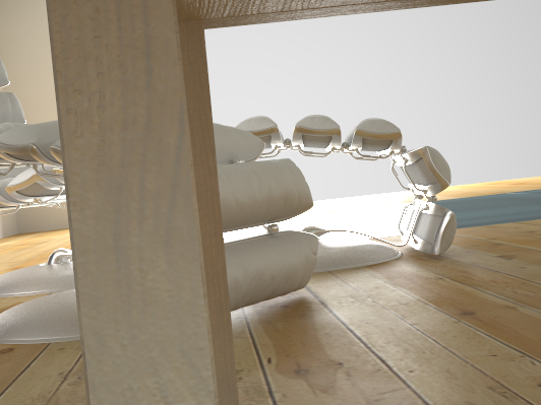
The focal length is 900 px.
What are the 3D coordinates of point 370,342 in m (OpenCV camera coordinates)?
(0.15, 0.21, 1.38)

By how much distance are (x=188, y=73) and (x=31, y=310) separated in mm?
1262

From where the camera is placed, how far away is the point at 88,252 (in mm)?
275

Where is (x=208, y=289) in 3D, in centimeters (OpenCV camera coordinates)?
(-5, 7, 70)

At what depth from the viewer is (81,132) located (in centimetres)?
27

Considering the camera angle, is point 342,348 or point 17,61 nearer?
point 342,348

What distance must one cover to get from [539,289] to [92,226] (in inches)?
61.2

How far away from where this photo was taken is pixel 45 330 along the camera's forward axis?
1.72 meters

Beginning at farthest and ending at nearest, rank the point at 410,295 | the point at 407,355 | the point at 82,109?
the point at 410,295 → the point at 407,355 → the point at 82,109

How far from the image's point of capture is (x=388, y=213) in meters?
4.89

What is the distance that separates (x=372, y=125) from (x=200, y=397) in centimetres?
214

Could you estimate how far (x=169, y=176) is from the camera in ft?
0.91

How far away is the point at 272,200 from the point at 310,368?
62cm

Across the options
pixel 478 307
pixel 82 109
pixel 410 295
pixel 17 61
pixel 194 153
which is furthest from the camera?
pixel 17 61

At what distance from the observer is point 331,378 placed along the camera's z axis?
3.84 feet

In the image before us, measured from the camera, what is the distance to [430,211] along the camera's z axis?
244 cm

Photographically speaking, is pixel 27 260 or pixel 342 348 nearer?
pixel 342 348

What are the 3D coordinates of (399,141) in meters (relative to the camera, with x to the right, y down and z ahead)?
(0.34, -0.16, 2.39)

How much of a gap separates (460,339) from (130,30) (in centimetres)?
113

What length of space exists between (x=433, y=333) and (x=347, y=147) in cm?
116

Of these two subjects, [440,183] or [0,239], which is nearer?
[440,183]

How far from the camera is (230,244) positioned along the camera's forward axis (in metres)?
1.75

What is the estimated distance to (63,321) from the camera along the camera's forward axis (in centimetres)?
173
